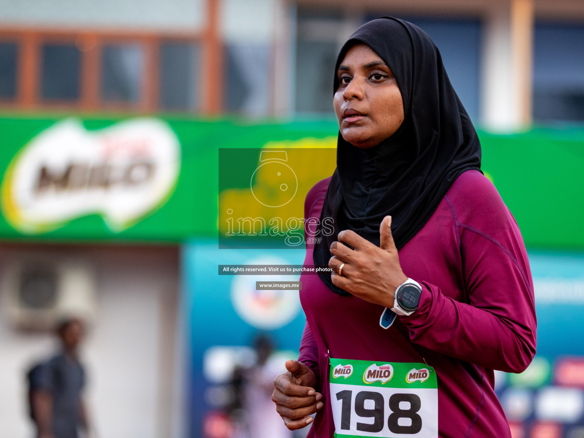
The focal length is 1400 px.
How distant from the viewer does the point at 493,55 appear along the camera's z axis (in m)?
17.3

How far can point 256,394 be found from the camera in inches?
562

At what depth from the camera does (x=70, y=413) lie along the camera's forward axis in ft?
42.6

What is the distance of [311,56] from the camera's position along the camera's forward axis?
668 inches

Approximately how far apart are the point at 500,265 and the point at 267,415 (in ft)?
37.5

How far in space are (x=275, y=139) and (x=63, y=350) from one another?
3360mm

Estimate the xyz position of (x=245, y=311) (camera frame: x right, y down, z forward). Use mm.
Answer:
(-480, 958, 14551)

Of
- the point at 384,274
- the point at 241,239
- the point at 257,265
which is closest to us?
the point at 384,274

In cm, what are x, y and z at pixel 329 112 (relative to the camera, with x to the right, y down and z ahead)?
(45, -128, 1682)

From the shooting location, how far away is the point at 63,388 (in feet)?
42.6

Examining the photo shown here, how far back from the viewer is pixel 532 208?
14.7m

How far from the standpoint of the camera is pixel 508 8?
17.2 metres

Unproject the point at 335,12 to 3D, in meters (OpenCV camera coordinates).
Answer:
(0.53, -2.54, 17.18)

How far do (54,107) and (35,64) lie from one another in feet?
1.98

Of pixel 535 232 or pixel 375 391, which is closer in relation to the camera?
pixel 375 391

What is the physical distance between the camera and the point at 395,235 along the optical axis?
2979mm

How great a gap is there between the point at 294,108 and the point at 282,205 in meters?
12.9

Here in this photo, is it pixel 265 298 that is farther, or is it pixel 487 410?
pixel 265 298

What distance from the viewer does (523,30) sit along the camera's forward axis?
53.9 ft

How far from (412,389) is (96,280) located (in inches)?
529

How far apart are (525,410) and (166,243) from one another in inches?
165

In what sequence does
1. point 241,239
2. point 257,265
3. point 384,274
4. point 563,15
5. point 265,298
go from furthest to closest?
point 563,15, point 265,298, point 241,239, point 257,265, point 384,274

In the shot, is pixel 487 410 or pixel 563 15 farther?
pixel 563 15
